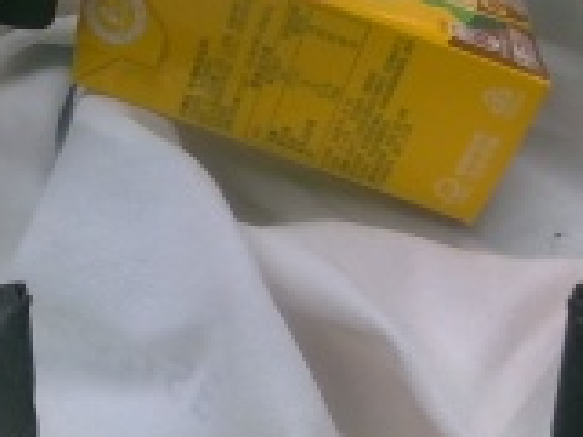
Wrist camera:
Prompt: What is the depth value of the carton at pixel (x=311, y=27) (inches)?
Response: About 7.3 inches from the camera.

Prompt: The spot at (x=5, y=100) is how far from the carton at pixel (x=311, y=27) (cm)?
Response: About 8.7 centimeters.

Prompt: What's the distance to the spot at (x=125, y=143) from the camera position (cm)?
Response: Around 18.7 centimeters.

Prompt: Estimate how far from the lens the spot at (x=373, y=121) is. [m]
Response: Its depth is about 0.198 meters.

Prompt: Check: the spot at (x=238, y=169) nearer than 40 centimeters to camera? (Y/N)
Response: Y

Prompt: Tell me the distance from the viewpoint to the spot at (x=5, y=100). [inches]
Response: The camera is 8.4 inches from the spot at (x=5, y=100).

